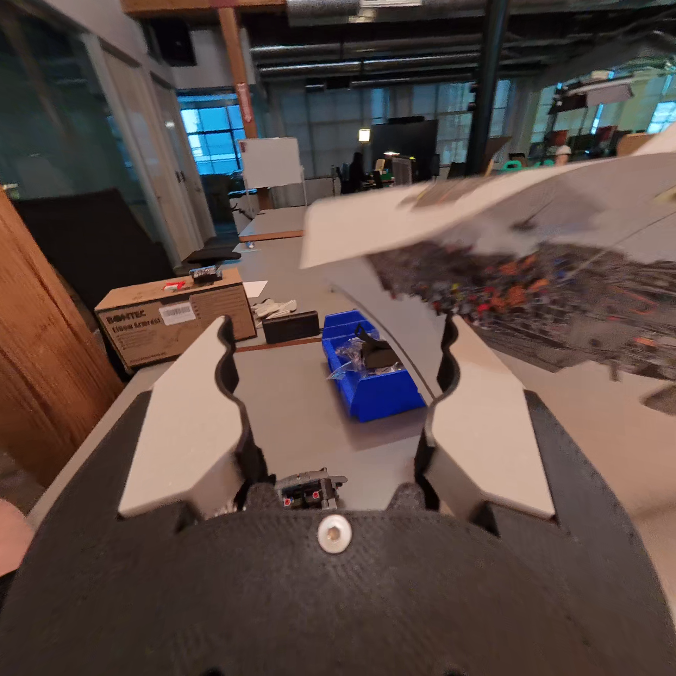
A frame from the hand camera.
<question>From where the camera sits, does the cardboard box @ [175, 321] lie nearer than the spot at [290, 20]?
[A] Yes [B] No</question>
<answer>A</answer>
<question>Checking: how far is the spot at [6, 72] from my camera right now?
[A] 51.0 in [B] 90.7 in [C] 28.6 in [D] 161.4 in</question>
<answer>B</answer>
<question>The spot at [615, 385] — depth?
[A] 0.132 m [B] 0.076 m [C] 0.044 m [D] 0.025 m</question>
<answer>A</answer>
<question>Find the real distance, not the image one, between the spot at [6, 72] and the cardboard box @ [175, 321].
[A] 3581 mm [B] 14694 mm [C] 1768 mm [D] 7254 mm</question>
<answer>A</answer>
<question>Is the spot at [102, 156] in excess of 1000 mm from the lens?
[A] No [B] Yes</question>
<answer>B</answer>
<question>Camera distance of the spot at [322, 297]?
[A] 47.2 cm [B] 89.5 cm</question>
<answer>B</answer>
